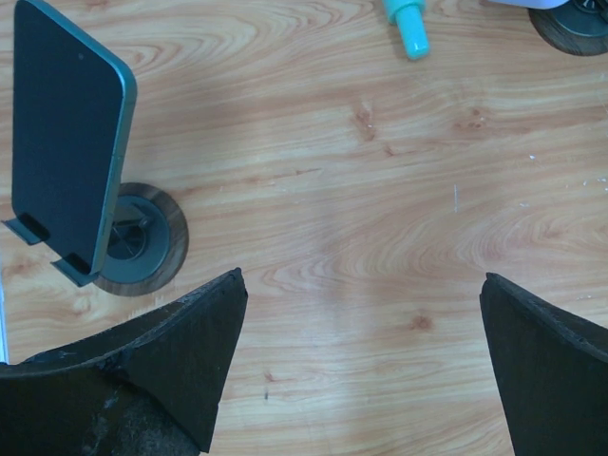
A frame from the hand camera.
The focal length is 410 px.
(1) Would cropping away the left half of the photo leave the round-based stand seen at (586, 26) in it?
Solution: yes
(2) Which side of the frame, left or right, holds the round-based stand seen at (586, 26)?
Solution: right
